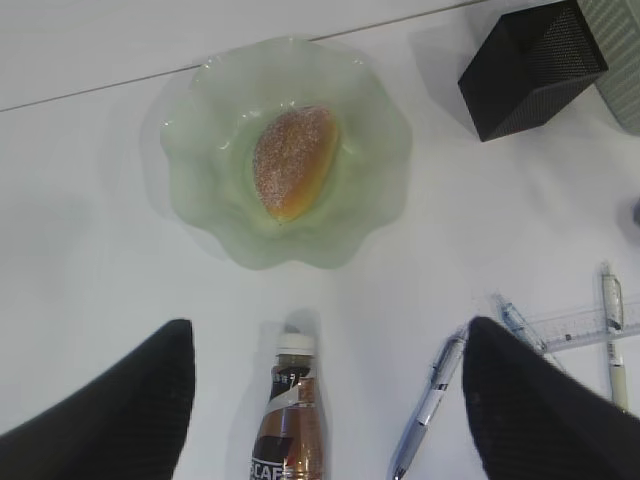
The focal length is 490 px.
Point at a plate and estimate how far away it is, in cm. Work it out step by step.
Location: (201, 150)
Edges: (166, 154), (410, 151)
Size in the image = sqrt((410 - 166)^2 + (154 - 151)^2) = 244 px
True size: about 21.4 cm
Distance = focal length * true size / size in the image = 490 * 21.4 / 244 = 43.0 cm
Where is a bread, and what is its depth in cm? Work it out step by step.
Location: (293, 173)
Edges: (269, 213), (314, 106)
Size in the image = sqrt((314 - 269)^2 + (213 - 106)^2) = 116 px
True size: about 10.5 cm
Distance = focal length * true size / size in the image = 490 * 10.5 / 116 = 44.4 cm
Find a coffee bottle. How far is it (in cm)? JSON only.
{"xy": [289, 426], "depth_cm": 38.0}
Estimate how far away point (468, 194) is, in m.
0.491
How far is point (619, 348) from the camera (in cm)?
46.0
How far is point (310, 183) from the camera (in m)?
0.425
